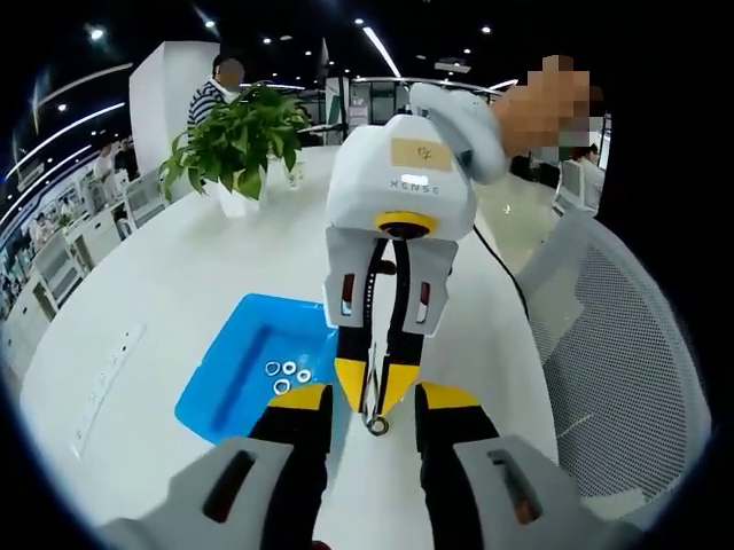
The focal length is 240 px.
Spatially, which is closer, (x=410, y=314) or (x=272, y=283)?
(x=410, y=314)

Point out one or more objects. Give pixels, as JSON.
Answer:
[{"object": "mesh chair", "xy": [624, 343]}]

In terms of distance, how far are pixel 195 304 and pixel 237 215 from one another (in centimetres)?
33.9

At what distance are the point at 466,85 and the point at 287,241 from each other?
252.65 inches

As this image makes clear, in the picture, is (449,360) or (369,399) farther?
(449,360)

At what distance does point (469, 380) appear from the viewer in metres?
0.224

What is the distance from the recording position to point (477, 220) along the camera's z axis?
521mm

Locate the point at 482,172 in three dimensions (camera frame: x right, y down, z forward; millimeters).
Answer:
(51, -48, 96)

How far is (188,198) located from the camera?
2.582 feet

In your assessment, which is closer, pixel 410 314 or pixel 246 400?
pixel 410 314

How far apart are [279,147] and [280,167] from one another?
63.7cm

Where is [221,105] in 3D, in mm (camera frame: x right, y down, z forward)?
(-375, -425, 405)

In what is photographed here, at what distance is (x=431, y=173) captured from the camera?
84mm

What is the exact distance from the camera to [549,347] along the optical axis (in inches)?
10.04

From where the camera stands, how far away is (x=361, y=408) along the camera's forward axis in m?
0.155

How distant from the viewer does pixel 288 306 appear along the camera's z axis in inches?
9.82

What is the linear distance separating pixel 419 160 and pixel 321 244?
36.9cm

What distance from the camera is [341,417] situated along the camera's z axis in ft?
0.646
